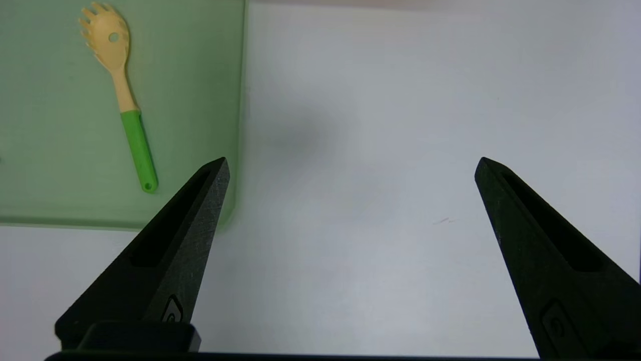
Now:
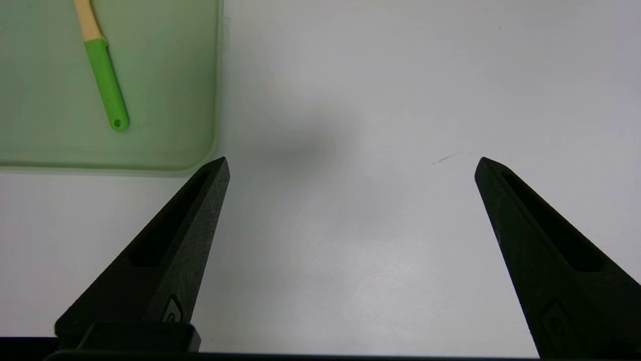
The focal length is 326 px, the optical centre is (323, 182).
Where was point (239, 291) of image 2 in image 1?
[257, 340]
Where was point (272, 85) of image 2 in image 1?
[289, 151]
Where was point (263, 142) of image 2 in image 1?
[280, 203]
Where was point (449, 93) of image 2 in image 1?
[453, 157]
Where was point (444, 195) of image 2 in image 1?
[448, 253]
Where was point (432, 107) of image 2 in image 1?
[437, 170]
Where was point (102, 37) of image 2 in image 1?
[136, 108]
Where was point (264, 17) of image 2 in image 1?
[283, 87]
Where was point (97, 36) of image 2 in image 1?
[132, 107]
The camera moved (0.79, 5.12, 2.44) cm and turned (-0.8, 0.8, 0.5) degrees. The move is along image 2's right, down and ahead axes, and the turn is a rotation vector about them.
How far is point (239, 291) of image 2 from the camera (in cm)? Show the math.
Match in image 1: (257, 340)
Lens distortion: small
Corrected for the turn = (257, 340) rotated by (0.8, -0.8, -0.5) degrees = (254, 335)
Disparity in y = 335 - 291 = 44 px
Pixels from centre = 335 - 182 = 153 px
Depth = (focal length × move down - pixels from centre × move ahead) / disparity = (326 × 5.12 - 153 × 2.44) / 44 = (1669.12 - 373.32) / 44 = 1295.8 / 44 = 29.4 cm
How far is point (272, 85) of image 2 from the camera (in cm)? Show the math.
Match in image 1: (289, 151)
Lens distortion: small
Corrected for the turn = (289, 151) rotated by (0.8, -0.8, -0.5) degrees = (284, 147)
Disparity in y = 147 - 85 = 62 px
Pixels from centre = 147 - 182 = -35 px
Depth = (focal length × move down - pixels from centre × move ahead) / disparity = (326 × 5.12 - (-35) × 2.44) / 62 = (1669.12 - (-85.4)) / 62 = 1754.52 / 62 = 28.3 cm
